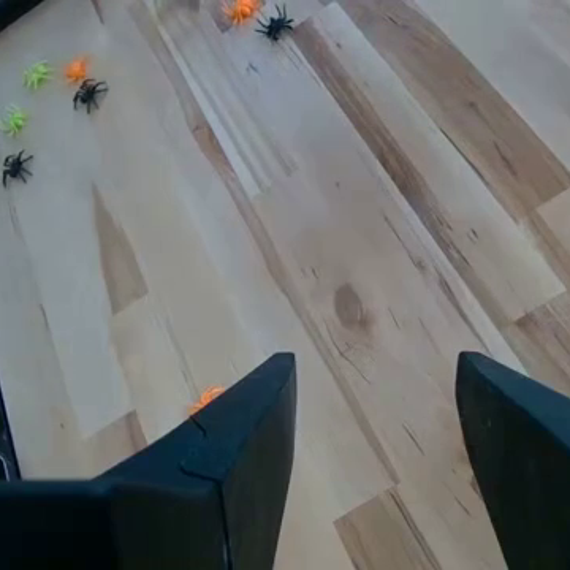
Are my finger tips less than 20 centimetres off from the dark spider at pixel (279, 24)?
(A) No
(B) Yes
(A) No
